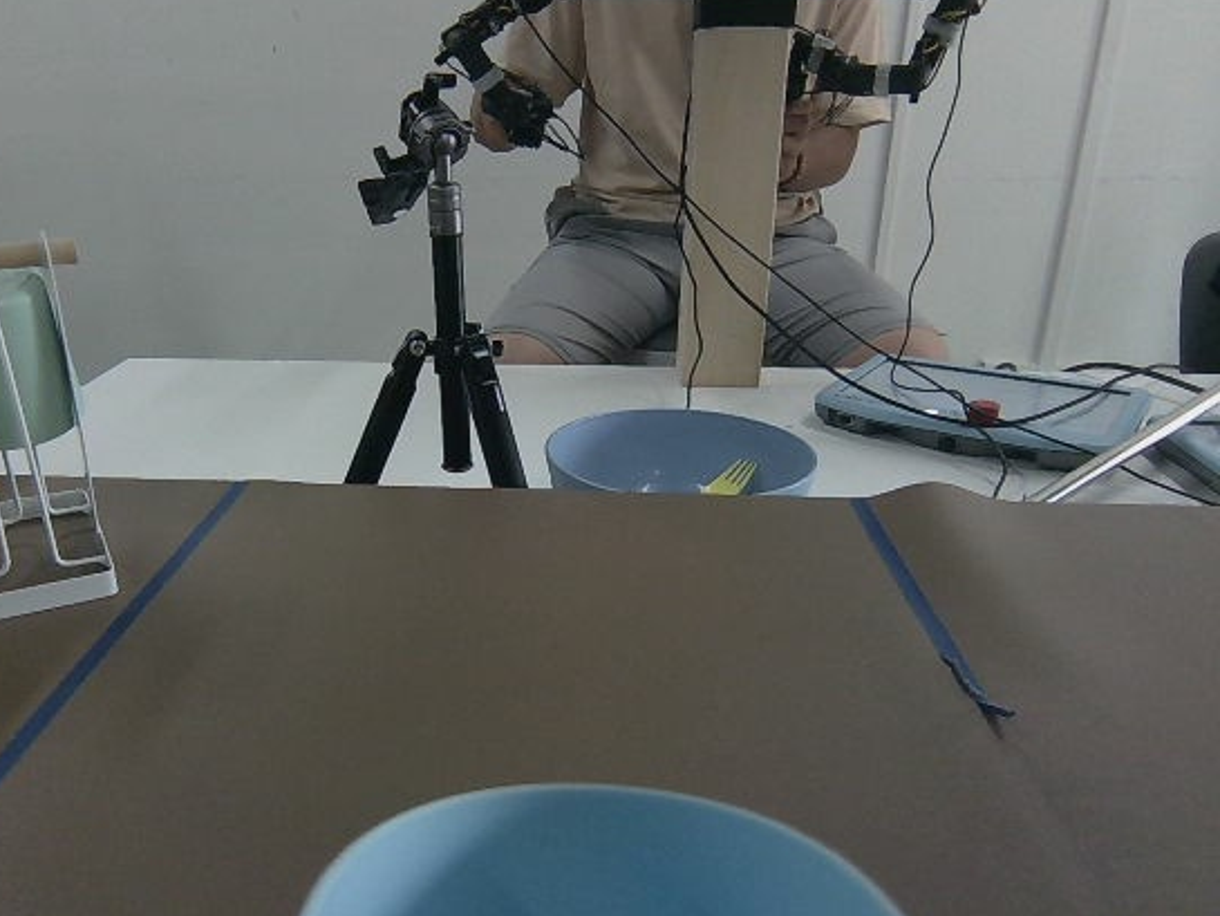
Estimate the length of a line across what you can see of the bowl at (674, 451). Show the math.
True size ~ 19.6 cm
Opposite edges: (547, 449), (813, 453)
Apparent size = sqrt((813 - 547)**2 + (453 - 449)**2) = 266 px
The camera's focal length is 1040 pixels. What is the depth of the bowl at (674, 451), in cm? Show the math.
Depth = focal length * true size / apparent size = 1040 * 19.6 / 266 = 76.6 cm
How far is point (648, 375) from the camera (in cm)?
128.5
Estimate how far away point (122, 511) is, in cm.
64.9
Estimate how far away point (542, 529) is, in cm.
62.0
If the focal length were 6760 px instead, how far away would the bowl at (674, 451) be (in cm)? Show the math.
Depth = focal length * true size / apparent size = 6760 * 19.6 / 266 = 498.1 cm
